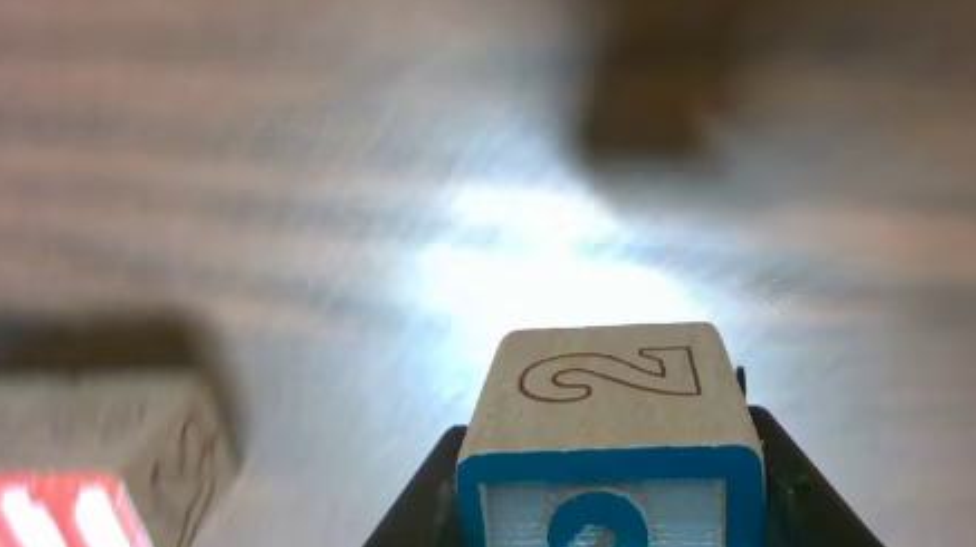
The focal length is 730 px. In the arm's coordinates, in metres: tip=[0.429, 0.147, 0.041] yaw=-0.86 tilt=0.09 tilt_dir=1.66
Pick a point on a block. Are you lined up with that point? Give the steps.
Block: pixel (610, 452)
Going straight down, the gripper lands at: (584, 479)
Offset right in the picture ≈ 0.004 m
Offset up in the picture ≈ 0.016 m
Picture right, in the arm's axes = (cos(yaw), sin(yaw)) = (cos(-0.86), sin(-0.86)) = (0.652, -0.758)
Picture up, in the arm's axes = (-sin(yaw), cos(yaw)) = (0.758, 0.652)
Move = offset right · picture right + offset up · picture up = 0.004 · (0.652, -0.758) + 0.016 · (0.758, 0.652) = (0.015, 0.007) m
Goal = tip + move = (0.429, 0.147) + (0.015, 0.007) = (0.444, 0.154) m
Distance to move = √(0.015² + 0.007²) = 0.017 m
Lined up (within 0.02 m)? 0.017 < 0.02, so yes
